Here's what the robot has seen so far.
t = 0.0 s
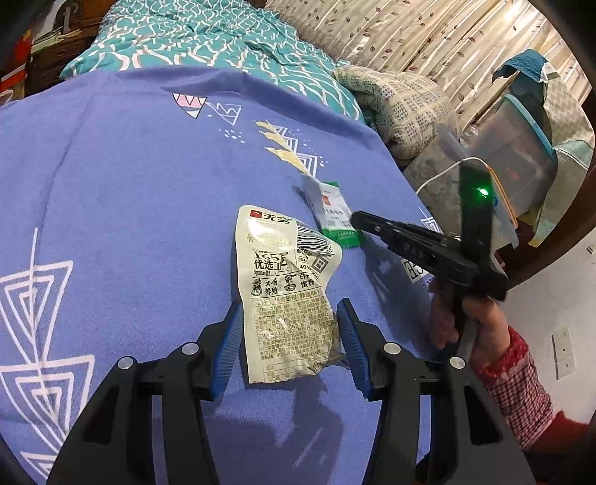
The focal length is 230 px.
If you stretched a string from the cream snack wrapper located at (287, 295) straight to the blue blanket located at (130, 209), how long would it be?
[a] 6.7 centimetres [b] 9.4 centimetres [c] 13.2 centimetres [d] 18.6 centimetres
c
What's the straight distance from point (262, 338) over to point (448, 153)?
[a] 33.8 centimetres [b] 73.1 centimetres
b
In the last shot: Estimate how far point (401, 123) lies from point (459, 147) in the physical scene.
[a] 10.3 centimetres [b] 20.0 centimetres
b
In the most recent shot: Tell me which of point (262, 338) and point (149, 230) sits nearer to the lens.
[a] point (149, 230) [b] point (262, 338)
b
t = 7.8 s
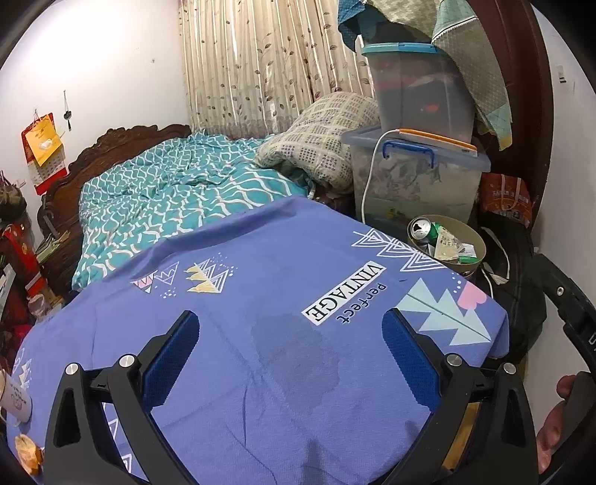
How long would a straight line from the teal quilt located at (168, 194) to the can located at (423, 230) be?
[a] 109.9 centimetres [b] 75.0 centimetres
a
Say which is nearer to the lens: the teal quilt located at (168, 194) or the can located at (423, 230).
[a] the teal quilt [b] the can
b
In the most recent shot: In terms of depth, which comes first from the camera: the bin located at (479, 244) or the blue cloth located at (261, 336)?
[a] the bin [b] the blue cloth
b
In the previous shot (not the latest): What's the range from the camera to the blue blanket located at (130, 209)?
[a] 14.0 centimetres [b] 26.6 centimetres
a
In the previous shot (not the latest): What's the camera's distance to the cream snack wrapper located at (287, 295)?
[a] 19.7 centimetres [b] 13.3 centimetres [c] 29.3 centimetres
b
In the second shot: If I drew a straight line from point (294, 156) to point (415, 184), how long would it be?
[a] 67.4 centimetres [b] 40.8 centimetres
b
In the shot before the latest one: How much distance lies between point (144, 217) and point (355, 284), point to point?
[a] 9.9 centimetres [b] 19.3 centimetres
b
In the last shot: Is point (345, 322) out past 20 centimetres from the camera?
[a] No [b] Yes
b
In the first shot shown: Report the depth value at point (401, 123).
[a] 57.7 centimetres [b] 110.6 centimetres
a
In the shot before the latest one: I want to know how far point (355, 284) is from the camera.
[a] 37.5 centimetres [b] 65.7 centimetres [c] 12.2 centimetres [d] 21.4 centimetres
d
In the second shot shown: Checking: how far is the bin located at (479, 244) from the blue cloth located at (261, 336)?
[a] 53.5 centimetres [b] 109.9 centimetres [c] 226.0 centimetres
a
